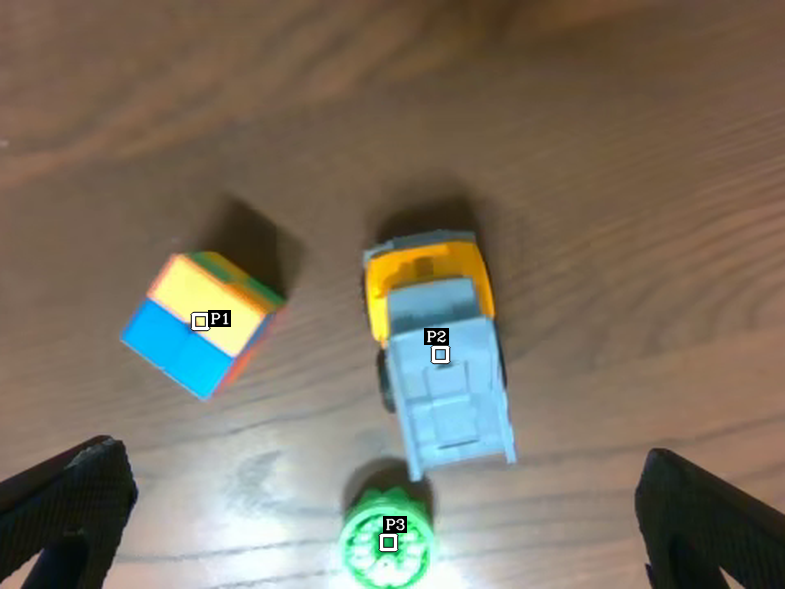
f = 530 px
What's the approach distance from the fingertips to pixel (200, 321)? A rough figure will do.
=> Roughly 142 mm
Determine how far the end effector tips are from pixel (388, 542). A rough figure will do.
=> Roughly 201 mm
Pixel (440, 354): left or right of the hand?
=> Right
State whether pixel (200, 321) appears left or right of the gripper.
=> Left
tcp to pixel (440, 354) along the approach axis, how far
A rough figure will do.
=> Roughly 111 mm
